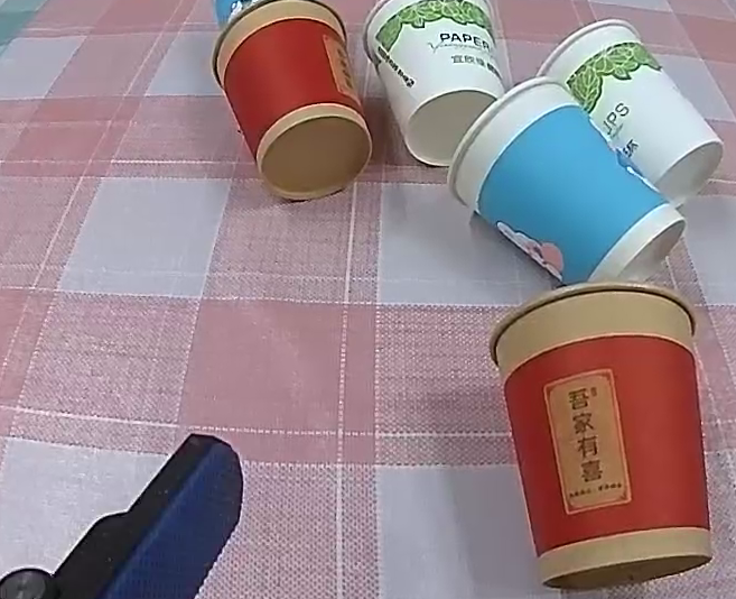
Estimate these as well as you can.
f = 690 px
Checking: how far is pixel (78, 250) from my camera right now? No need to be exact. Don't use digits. three hundred twelve millimetres
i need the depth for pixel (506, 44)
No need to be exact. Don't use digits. four hundred twenty-eight millimetres
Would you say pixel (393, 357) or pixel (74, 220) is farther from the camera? pixel (74, 220)
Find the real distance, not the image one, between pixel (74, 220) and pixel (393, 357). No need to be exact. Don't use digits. one hundred seventy-eight millimetres
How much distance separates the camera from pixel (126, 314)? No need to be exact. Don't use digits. two hundred eighty-nine millimetres
